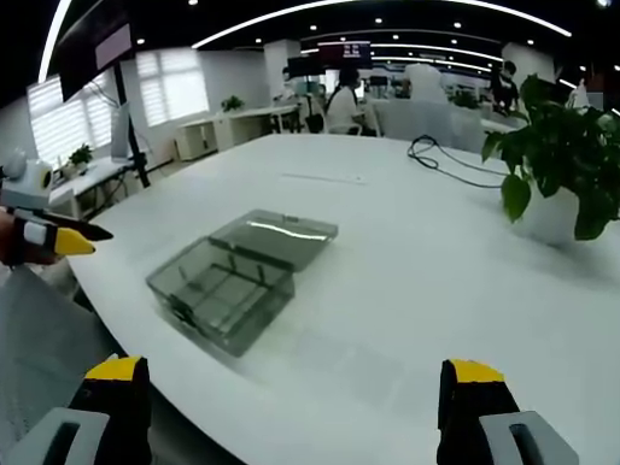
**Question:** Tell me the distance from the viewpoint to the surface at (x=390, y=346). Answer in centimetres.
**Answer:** 23.1 cm

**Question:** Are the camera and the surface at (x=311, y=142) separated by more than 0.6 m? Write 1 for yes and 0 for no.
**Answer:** 1

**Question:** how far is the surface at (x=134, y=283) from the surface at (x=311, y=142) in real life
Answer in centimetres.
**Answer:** 92.9 cm

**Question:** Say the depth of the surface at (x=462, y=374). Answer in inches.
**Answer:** 2.9 in

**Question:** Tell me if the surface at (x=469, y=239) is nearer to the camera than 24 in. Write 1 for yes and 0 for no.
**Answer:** 1

